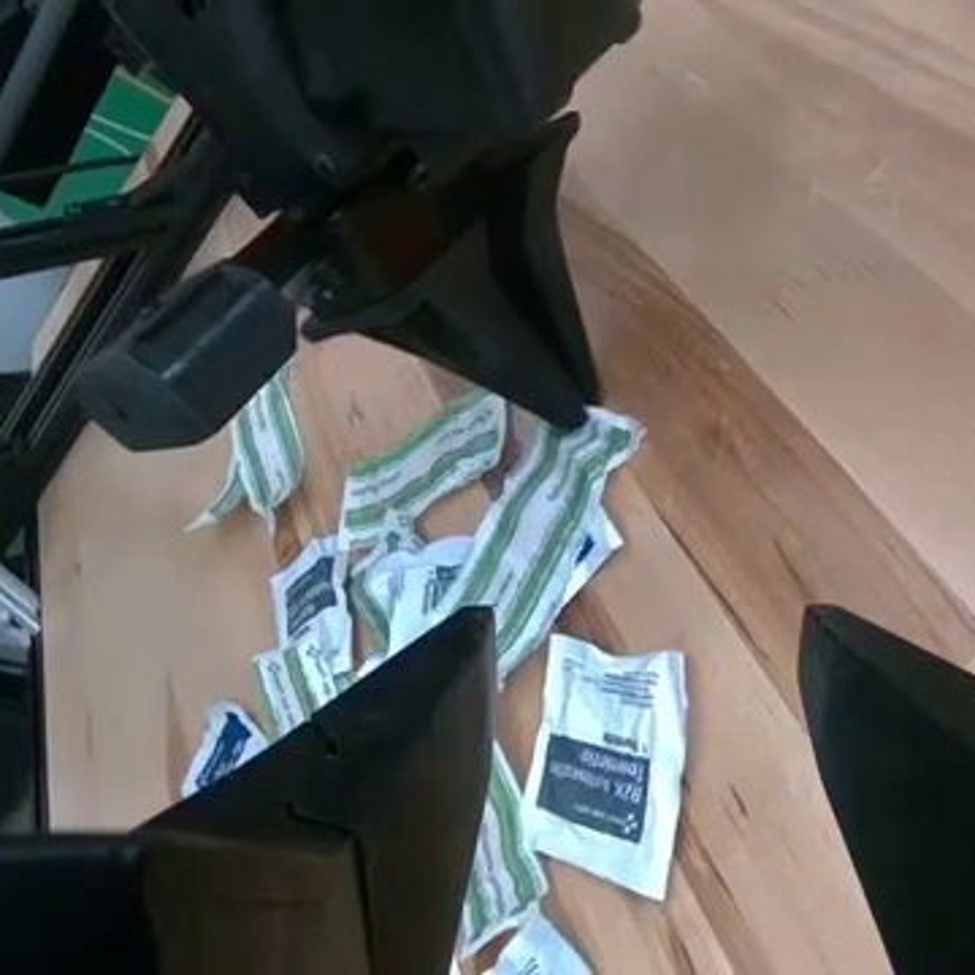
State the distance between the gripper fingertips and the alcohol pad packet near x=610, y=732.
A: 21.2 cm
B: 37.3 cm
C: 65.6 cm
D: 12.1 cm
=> D
